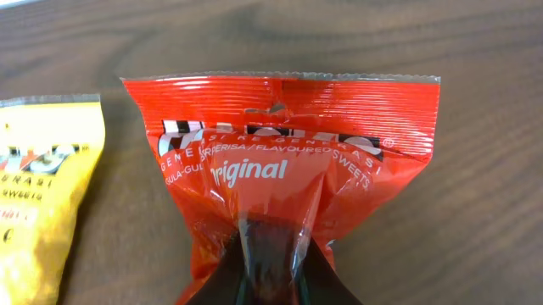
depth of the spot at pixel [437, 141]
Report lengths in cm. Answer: 15.2cm
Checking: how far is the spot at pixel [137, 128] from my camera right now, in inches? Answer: 6.4in
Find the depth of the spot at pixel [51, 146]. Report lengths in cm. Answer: 13.2cm
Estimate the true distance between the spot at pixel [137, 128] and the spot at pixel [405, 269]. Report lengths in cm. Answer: 16.1cm
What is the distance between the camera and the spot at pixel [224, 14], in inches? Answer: 7.7in
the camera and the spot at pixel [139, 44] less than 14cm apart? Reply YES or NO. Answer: NO
